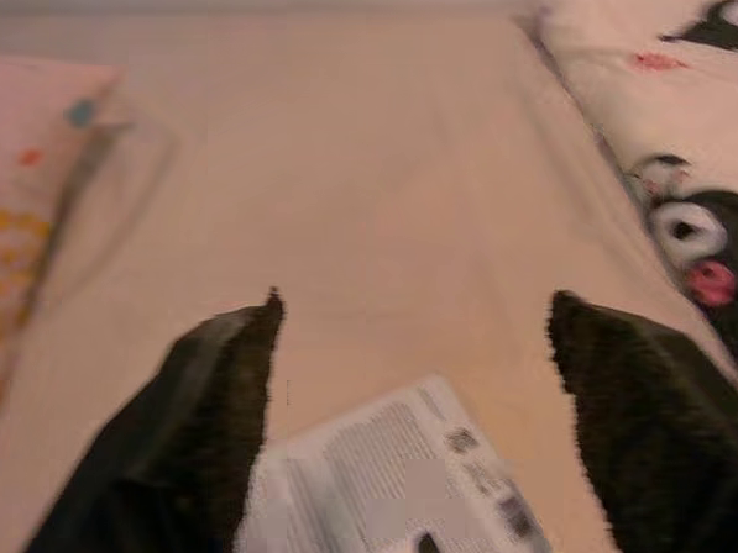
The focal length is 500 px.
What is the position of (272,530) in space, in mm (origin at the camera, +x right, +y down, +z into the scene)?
(-60, 158, 307)

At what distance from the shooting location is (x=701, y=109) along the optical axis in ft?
1.679

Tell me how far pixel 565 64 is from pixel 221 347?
698 millimetres

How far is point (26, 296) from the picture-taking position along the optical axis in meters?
0.380

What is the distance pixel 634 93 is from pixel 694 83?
0.205ft

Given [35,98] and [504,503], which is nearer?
[504,503]

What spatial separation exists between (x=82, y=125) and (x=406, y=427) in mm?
388

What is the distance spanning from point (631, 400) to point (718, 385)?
0.012m

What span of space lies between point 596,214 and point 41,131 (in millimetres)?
510

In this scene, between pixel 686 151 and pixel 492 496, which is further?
pixel 686 151

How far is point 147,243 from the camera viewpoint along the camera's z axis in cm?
46.1

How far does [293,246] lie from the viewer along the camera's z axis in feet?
1.510

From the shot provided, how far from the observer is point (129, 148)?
0.546 m

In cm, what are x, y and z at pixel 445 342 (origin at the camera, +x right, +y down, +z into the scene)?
(6.2, 5.2, 39.7)

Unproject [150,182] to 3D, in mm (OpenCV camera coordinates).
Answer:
(-227, -99, 514)

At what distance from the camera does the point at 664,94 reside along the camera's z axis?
53.5 centimetres

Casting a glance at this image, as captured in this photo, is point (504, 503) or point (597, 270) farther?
point (597, 270)

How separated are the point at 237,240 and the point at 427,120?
27.8cm

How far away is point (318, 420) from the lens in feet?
1.157

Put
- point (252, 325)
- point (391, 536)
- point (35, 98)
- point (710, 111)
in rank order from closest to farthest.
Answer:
point (252, 325)
point (391, 536)
point (35, 98)
point (710, 111)

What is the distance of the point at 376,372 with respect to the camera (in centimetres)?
37.9

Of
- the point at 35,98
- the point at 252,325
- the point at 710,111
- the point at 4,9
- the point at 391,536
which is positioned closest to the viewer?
the point at 252,325

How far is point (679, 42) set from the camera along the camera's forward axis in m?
0.615
